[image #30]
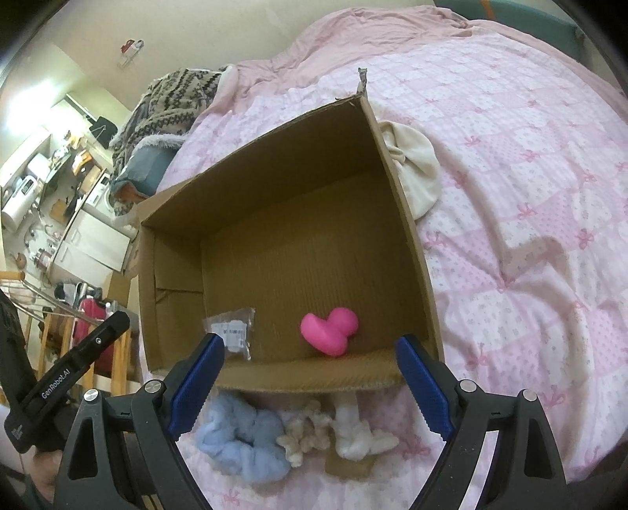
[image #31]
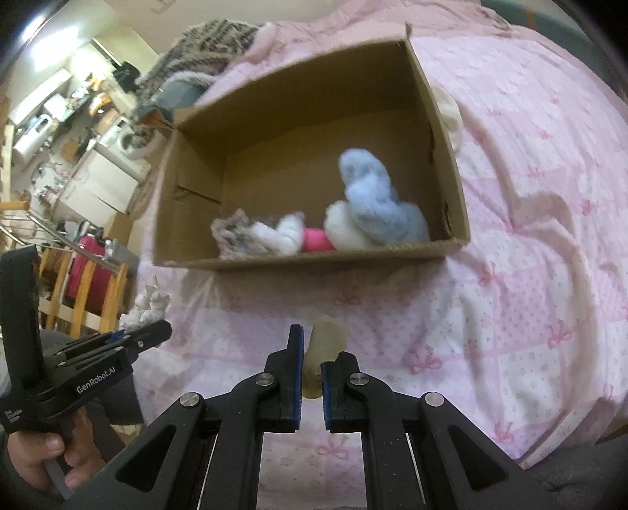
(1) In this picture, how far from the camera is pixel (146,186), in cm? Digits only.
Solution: 207.7
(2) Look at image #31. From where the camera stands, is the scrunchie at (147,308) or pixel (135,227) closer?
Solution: scrunchie at (147,308)
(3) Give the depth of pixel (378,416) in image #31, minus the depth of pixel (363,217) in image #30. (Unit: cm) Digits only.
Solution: -16.9
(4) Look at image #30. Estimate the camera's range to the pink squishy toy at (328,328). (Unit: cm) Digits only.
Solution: 19.6
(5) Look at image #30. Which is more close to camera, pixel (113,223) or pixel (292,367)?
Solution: pixel (292,367)
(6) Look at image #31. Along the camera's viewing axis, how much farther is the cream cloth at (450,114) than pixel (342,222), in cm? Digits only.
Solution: 4.6
